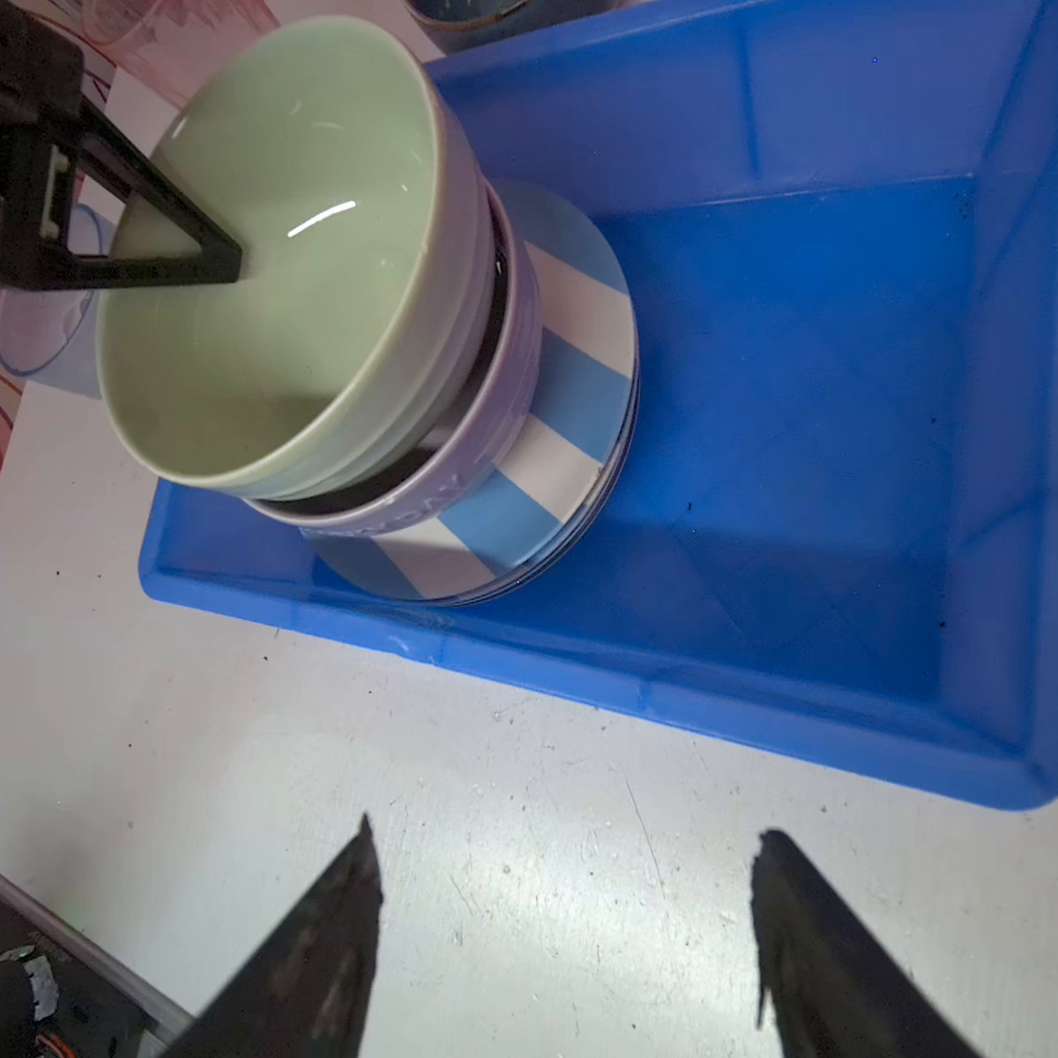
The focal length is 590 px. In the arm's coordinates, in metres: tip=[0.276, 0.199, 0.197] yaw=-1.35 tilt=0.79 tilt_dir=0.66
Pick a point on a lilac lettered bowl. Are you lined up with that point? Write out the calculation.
Lilac lettered bowl: pixel (478, 458)
Where the gripper would land, going straight down: (726, 744)
Offset right in the image: about -0.070 m
Offset up in the image: about 0.101 m
Image right, in the arm's axes = (cos(yaw), sin(yaw)) = (cos(-1.35), sin(-1.35)) = (0.219, -0.976)
Image up, in the arm's axes = (-sin(yaw), cos(yaw)) = (0.976, 0.219)
Move = offset right * image right + offset up * image up = -0.070 * (0.219, -0.976) + 0.101 * (0.976, 0.219) = (0.083, 0.090) m
Goal = tip + move = (0.276, 0.199) + (0.083, 0.090) = (0.359, 0.289) m
Distance to move = sqrt(0.083^2 + 0.090^2) = 0.122 m
Lined up (within 0.02 m)? 0.122 >= 0.02, so no
